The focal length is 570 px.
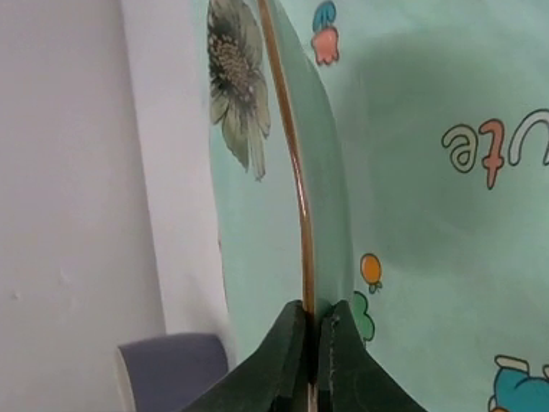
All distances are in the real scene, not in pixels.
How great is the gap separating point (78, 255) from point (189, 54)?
14.02 inches

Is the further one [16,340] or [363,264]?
[16,340]

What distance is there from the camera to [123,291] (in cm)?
81.8

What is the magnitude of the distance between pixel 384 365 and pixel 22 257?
0.57m

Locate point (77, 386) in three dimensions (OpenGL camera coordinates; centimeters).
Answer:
(-27.1, -25.0, -80.5)

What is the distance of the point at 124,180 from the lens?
80.2cm

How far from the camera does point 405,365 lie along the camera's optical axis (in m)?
0.32

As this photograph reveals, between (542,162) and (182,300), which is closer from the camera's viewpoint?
(542,162)

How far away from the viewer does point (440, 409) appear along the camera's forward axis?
294 millimetres

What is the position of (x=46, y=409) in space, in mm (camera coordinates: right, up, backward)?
(-307, -277, -793)

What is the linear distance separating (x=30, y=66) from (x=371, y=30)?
568mm

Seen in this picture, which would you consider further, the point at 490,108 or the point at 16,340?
the point at 16,340

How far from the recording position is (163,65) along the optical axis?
2.118ft

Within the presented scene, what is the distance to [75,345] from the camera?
2.623 feet

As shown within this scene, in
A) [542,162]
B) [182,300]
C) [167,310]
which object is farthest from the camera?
[167,310]

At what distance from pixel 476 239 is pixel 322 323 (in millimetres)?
152

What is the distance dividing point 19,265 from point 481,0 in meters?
0.69

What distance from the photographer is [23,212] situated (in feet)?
2.48

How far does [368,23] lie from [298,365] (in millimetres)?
242

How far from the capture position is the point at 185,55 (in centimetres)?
57.6

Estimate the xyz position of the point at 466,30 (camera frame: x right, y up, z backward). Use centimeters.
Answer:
(8.2, 7.5, -24.1)

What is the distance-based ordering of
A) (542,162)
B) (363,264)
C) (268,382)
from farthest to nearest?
1. (363,264)
2. (542,162)
3. (268,382)

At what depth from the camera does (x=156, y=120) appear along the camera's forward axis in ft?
2.31
